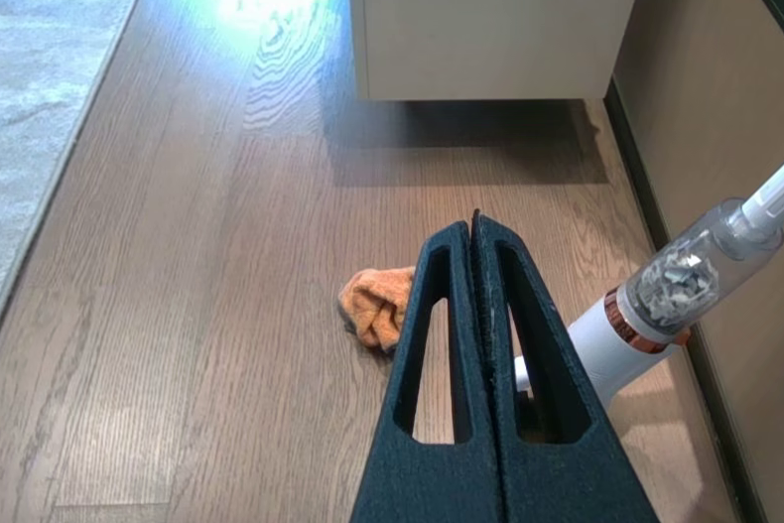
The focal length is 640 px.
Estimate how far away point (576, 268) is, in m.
0.92
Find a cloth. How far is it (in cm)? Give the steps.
Location: (372, 303)
Edges: (362, 345), (381, 269)
Apparent size = sqrt((381 - 362)**2 + (345 - 269)**2) = 78 px
True size ~ 9.9 cm
Distance = focal length * true size / apparent size = 640 * 9.9 / 78 = 81.2 cm
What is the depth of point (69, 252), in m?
0.91
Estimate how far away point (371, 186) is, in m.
1.01
